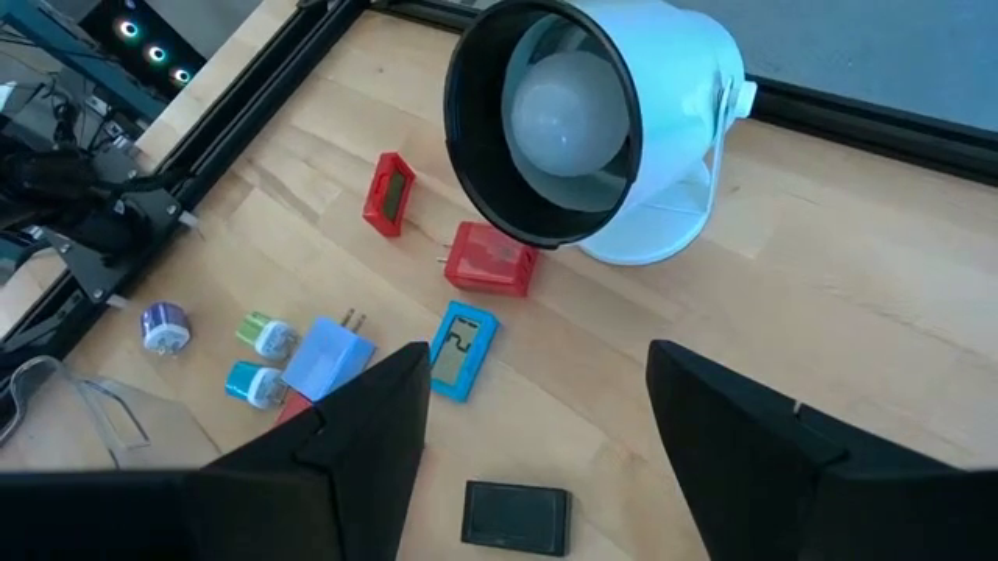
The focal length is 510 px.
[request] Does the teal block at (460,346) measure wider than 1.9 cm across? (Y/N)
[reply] Y.
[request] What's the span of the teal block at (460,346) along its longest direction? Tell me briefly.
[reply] The longest measurement of the teal block at (460,346) is around 6.5 cm.
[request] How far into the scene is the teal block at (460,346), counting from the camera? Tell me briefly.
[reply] The teal block at (460,346) has a depth from the camera of 35.1 cm.
